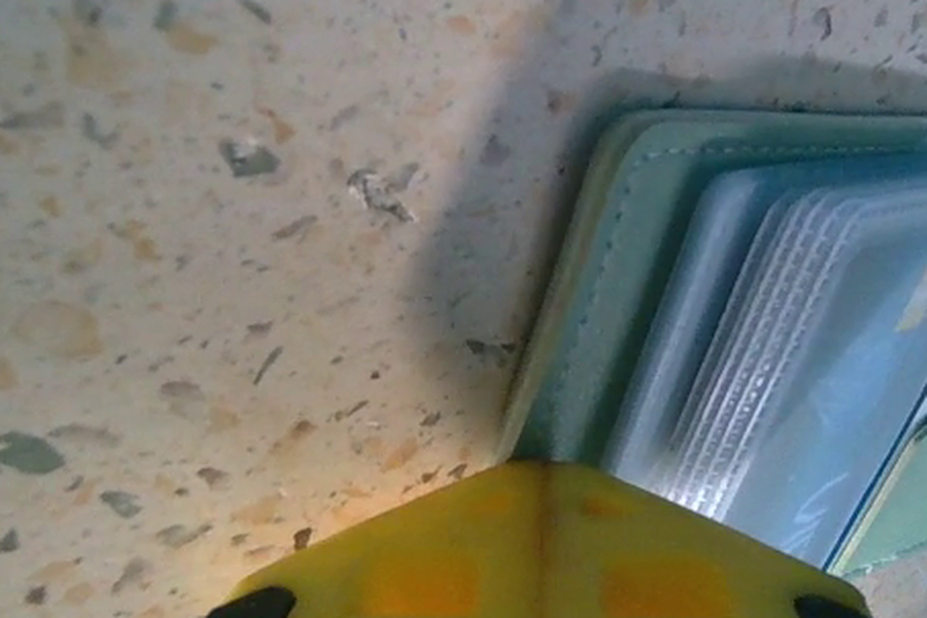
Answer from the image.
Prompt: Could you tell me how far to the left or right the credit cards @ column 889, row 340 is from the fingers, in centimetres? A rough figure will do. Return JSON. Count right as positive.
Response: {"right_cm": 5}

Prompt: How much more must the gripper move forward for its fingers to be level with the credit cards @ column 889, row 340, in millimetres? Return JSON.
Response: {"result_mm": 19}

